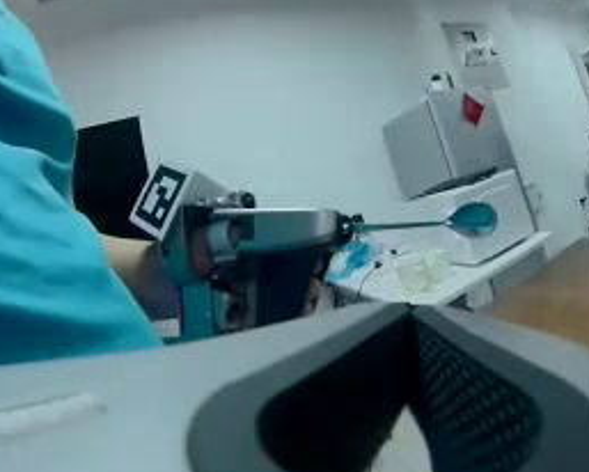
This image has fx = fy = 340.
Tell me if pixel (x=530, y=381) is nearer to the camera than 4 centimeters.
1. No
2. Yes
1. No
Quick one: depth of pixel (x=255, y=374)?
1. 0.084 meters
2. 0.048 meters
1. 0.084 meters
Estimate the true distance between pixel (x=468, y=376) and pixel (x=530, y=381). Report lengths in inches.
0.8 inches
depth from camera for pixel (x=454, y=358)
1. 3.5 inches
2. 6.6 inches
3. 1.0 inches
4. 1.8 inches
1. 3.5 inches
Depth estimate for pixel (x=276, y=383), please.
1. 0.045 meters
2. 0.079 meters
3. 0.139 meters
2. 0.079 meters
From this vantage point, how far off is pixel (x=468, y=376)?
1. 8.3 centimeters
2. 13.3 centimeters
1. 8.3 centimeters
